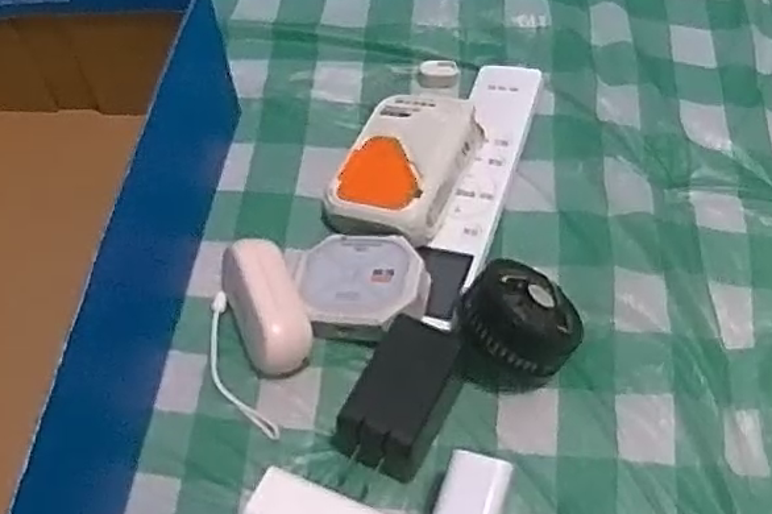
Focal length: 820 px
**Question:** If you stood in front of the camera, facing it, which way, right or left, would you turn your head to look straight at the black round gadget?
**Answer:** left

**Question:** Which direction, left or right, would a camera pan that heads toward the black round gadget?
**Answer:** right

